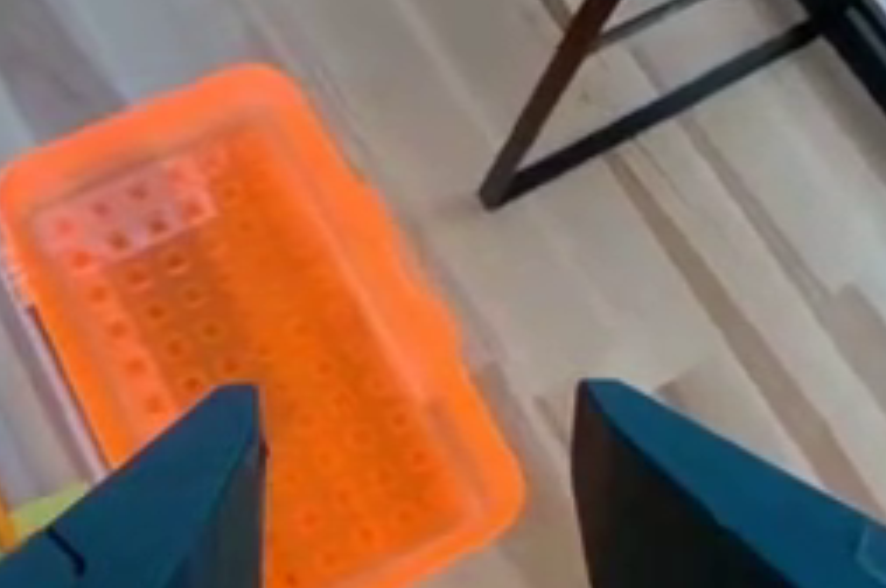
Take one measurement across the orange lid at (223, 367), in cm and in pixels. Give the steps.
Actual size ≈ 15.1 cm
Edge pixels: (96, 443), (413, 256)
Size in the image = √((413 − 96)² + (443 − 256)²) = 368 px
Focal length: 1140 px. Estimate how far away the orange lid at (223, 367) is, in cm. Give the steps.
Distance from the camera = focal length × actual size / size in the image = 1140 × 15.1 / 368 = 46.8 cm
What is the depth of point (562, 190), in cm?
51.5
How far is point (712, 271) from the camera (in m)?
0.51
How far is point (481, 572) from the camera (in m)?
0.45
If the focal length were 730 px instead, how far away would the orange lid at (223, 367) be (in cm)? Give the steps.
Distance from the camera = focal length × actual size / size in the image = 730 × 15.1 / 368 = 30.0 cm
